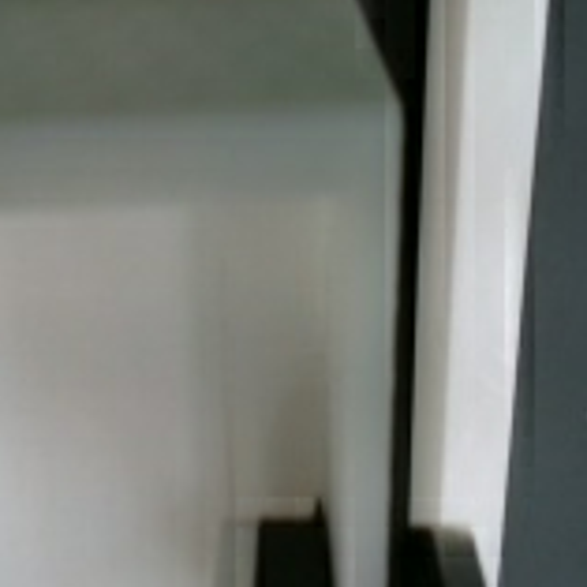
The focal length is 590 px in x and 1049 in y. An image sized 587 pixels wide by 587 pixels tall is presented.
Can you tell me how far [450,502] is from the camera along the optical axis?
179mm

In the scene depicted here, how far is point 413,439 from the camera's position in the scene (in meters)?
0.204

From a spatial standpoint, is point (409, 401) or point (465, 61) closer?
point (465, 61)

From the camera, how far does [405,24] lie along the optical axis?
0.171 meters

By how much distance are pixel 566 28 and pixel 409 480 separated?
0.099 m

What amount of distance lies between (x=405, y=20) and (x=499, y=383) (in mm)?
65

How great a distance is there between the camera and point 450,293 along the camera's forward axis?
0.535 ft

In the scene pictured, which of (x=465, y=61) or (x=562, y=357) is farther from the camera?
(x=562, y=357)

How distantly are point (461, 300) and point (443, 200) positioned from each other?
1.7cm

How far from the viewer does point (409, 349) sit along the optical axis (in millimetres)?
200

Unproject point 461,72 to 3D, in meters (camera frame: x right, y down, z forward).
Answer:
(0.043, -0.032, 0.148)

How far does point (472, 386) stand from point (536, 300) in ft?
0.148

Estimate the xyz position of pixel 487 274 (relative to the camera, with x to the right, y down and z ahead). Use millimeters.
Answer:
(53, -3, 160)

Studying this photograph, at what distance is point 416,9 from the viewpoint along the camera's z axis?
17.0cm

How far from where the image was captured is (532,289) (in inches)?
7.79

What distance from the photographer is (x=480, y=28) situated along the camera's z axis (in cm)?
14.2

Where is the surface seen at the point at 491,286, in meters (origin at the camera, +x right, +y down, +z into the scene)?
(0.054, -0.001, 0.161)

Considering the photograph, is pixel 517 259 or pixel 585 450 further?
pixel 585 450

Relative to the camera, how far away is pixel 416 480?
203mm

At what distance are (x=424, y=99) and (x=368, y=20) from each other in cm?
2.3

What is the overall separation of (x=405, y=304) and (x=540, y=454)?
2.51 inches
